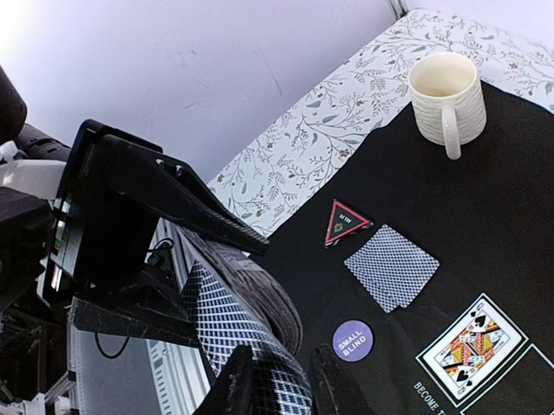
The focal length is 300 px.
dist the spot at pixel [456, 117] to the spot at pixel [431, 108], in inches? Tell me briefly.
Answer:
Straight line: 1.2 inches.
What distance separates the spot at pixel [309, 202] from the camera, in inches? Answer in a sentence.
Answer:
The spot at pixel [309, 202] sits about 16.8 inches away.
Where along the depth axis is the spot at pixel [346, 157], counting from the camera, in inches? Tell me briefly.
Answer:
Roughly 16.9 inches.
